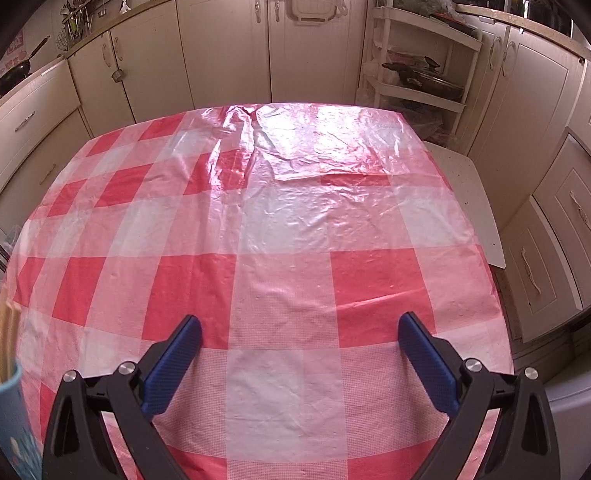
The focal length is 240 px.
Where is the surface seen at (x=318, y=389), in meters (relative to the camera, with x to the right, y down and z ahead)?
(0.010, 0.067, 0.093)

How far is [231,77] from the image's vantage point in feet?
2.67

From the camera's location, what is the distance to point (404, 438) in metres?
0.07

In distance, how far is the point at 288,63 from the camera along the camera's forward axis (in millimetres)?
764

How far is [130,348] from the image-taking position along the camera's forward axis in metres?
0.10

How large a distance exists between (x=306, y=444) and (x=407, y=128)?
0.29m

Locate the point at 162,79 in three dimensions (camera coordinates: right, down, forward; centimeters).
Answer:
(-60.0, -73.2, 77.1)

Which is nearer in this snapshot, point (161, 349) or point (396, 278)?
point (161, 349)

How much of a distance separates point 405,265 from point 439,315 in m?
0.04

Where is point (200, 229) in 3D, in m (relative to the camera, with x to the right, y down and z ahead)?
(-0.063, -0.007, 0.149)

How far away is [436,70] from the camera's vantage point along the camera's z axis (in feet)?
1.93

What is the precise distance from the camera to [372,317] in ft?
0.37

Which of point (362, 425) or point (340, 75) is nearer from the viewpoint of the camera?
point (362, 425)

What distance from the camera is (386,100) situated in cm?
68.0

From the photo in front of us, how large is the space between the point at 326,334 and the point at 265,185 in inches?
4.43

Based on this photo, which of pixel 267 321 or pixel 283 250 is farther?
pixel 283 250

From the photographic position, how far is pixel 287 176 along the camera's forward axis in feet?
0.58

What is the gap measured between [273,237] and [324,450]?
12.0cm

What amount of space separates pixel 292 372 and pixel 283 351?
1.1cm

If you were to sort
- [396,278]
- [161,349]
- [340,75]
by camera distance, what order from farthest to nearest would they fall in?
[340,75] → [396,278] → [161,349]

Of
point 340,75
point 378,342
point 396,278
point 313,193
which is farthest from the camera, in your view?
point 340,75

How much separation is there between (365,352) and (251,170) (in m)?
0.15

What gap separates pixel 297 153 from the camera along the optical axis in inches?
7.73
